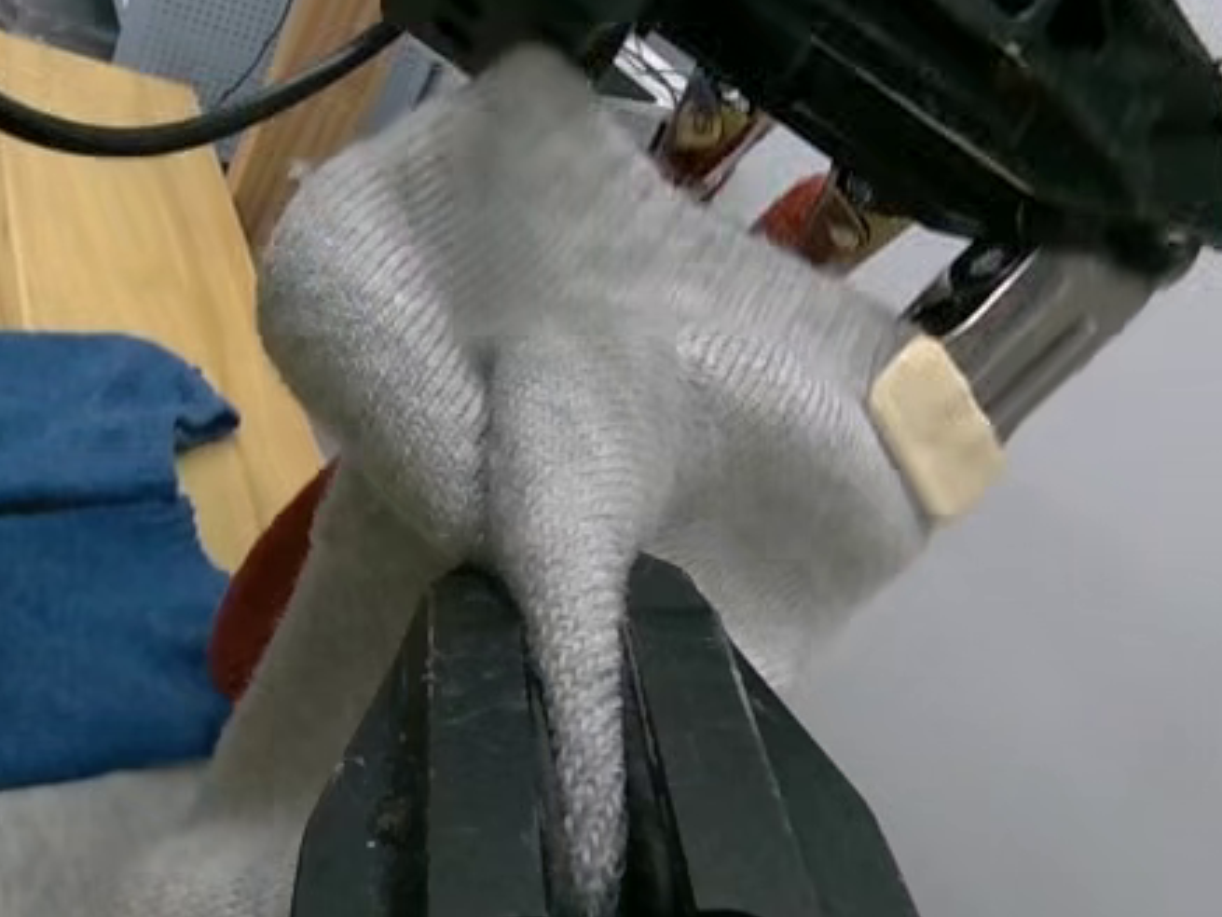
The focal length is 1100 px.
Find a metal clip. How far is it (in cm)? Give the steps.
Location: (1022, 314)
Edges: (971, 248), (1081, 364)
Span in pixels = √((1081 - 971)² + (364 - 248)²) = 160 px
Real span ≈ 1.8 cm
Distance = focal length · real span / span in pixels = 1100 · 1.8 / 160 = 12.4 cm
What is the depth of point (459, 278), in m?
0.103
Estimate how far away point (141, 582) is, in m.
0.325
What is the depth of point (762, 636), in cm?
11.3
